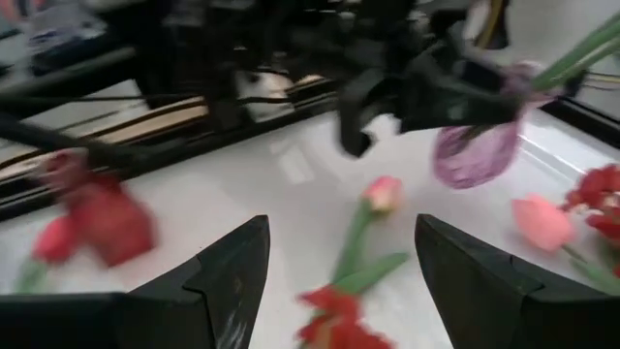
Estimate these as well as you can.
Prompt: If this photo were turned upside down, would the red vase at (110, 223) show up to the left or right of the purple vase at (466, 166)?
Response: Right.

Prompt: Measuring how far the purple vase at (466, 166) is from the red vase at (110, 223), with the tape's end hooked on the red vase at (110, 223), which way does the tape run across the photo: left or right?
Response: Right.

